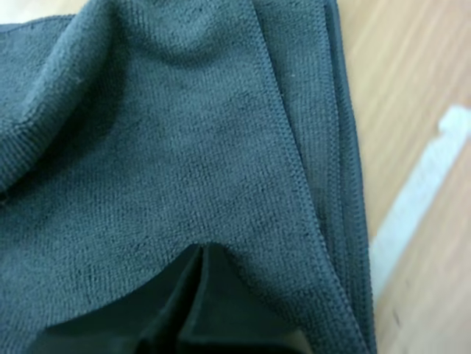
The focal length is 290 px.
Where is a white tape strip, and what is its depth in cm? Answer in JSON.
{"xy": [412, 214], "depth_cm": 11.4}
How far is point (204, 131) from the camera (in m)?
0.125
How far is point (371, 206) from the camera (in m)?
0.117
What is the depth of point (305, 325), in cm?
9.7
